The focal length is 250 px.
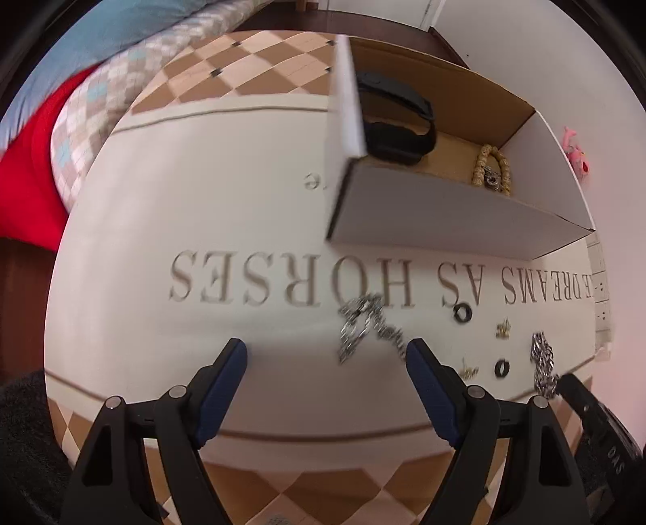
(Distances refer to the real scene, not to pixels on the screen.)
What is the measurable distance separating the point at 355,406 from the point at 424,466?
0.069 m

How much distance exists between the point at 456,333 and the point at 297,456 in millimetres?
119

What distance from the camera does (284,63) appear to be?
0.606 feet

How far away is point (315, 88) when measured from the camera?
0.176m

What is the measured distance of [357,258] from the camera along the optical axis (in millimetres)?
140

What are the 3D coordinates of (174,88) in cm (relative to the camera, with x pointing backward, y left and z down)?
(-16.6, 15.6, -19.3)

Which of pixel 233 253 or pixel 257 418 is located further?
pixel 233 253

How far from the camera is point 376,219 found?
11.0cm

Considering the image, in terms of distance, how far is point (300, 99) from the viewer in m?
0.170

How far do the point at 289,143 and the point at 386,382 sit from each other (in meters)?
0.166

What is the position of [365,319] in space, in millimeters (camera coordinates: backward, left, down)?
(-132, -22, 25)

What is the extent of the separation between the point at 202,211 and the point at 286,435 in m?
0.139

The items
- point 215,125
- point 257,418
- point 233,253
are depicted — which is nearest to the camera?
point 257,418

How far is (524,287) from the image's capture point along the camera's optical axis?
15.1 centimetres

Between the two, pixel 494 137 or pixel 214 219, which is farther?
pixel 494 137

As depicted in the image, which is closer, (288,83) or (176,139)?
(176,139)

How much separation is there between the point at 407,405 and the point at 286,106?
0.755ft

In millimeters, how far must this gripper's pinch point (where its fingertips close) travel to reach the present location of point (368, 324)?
25

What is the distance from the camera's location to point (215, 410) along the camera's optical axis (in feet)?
0.243

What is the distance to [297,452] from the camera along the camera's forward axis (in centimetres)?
11.0

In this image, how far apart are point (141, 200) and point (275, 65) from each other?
0.187m

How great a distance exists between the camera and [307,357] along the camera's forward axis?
12.4 centimetres

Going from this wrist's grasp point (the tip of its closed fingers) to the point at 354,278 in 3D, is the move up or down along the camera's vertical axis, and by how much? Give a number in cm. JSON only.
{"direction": "up", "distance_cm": 3.3}

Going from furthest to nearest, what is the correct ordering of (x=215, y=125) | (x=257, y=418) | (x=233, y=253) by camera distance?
1. (x=215, y=125)
2. (x=233, y=253)
3. (x=257, y=418)

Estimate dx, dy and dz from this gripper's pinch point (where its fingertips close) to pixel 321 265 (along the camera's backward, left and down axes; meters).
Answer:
(-0.006, 0.002, -0.040)

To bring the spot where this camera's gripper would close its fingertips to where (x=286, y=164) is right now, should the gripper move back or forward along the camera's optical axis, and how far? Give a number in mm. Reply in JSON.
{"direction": "forward", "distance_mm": 21}

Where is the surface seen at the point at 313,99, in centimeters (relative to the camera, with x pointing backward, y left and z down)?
(-17.1, 1.0, -14.8)
